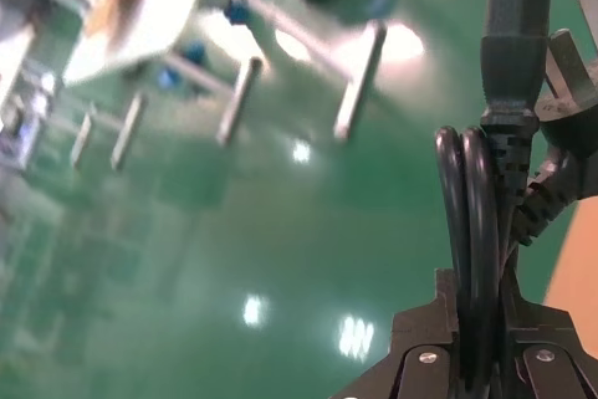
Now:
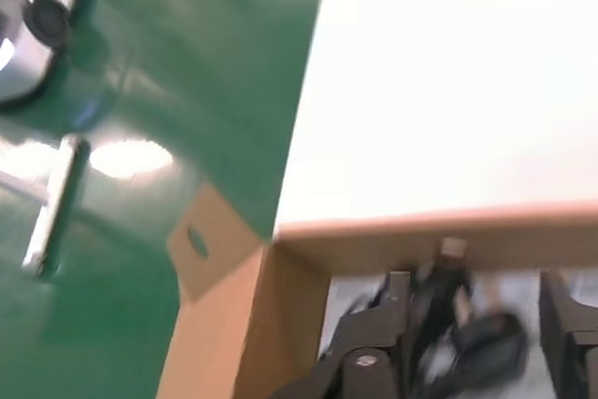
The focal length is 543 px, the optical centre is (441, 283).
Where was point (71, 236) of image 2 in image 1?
[366, 113]
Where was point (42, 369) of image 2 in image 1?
[346, 219]
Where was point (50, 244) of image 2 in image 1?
[353, 118]
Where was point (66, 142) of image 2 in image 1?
[370, 26]
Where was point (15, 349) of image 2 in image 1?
[326, 201]
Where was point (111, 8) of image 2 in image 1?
out of view
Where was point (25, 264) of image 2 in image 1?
[335, 134]
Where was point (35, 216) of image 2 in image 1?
[343, 93]
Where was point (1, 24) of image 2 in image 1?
out of view
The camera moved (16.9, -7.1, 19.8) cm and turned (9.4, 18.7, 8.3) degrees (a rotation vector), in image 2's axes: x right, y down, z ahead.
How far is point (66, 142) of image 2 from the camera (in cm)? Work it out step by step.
Match in image 1: (370, 26)
Lens distortion: small
With the camera's turn undone = (370, 26) rotated by (-9.4, -18.7, -8.3) degrees = (152, 133)
Disparity in x = 152 - 66 = 86 px
Pixels from centre = 152 - 441 = -289 px
Depth = (focal length · move right - pixels from centre · move ahead) / disparity = (543 · 16.9 - (-289) · 19.8) / 86 = (9176.7 - (-5722.2)) / 86 = 14898.9 / 86 = 173.2 cm
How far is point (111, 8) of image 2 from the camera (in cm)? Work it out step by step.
Match in image 1: out of view, so can't triangulate
Estimated depth ≈ 195.2 cm
